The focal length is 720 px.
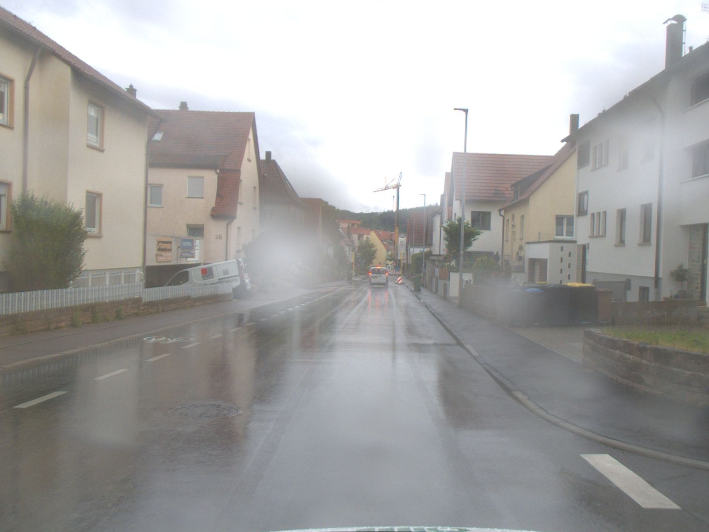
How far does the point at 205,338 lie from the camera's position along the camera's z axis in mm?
42329

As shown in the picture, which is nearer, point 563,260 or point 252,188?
point 563,260

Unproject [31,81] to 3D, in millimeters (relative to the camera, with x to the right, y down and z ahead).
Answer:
(-9616, -5251, 21601)

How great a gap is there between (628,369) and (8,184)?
1784cm

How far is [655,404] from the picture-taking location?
25.1 feet

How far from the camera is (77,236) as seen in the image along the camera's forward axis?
2072cm

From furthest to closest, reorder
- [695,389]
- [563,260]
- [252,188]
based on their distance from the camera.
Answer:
1. [252,188]
2. [563,260]
3. [695,389]

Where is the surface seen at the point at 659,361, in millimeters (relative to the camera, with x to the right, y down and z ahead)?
(3572, 1066, 8293)

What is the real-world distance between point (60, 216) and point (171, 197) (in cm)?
2253

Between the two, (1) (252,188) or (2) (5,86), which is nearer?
(2) (5,86)

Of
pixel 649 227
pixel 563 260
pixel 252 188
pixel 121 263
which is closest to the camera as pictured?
pixel 649 227

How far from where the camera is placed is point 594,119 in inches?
1087

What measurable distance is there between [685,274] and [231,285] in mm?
18712

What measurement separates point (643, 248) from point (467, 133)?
31.9ft

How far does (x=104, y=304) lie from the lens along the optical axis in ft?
58.9

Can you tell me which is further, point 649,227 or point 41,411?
point 649,227

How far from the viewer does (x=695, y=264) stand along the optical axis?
2137 centimetres

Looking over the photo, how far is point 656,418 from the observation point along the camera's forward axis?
7.14 metres

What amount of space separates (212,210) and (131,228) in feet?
49.5

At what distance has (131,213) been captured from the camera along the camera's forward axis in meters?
27.4

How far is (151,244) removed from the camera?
29.8 metres

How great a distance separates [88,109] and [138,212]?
554 cm

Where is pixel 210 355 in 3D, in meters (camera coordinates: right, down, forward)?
(-8.46, 5.02, 42.35)
